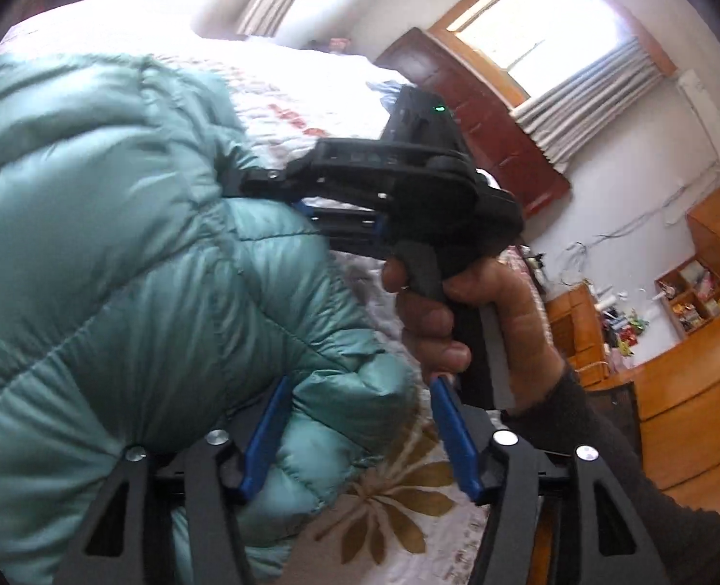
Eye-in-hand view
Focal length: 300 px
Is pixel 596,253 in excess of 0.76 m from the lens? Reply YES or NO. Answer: YES
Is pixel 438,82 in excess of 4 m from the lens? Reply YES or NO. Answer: NO
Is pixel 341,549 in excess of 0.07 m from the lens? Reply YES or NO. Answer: YES
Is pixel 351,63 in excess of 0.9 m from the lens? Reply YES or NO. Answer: YES
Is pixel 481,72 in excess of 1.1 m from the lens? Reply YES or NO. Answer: YES
